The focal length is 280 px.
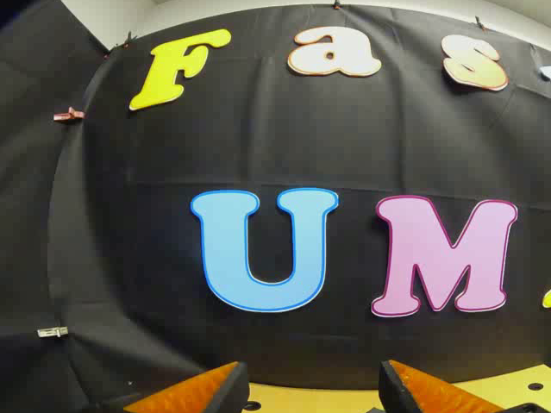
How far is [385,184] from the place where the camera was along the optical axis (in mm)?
564

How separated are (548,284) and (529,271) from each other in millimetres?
100

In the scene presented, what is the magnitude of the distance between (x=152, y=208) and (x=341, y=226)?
0.47m

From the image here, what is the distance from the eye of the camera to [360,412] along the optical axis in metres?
0.50

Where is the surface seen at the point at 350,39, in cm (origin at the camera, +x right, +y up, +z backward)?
(18.1, 54.2, -61.9)

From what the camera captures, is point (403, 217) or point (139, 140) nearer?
point (403, 217)

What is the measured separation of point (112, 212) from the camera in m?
0.69

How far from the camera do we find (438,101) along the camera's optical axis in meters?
0.55

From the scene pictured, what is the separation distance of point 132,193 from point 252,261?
0.39 metres

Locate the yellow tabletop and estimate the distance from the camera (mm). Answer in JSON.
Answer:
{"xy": [316, 405], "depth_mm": 555}

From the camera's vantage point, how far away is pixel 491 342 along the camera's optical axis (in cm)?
46.0

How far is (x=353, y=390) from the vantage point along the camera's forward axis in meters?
0.60

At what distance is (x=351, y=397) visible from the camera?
575mm

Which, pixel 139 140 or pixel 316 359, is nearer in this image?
pixel 316 359

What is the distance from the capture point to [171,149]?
65.9cm

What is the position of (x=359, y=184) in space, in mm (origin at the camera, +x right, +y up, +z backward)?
(179, 56, -576)

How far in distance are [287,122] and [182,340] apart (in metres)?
0.72

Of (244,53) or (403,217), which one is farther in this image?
(244,53)
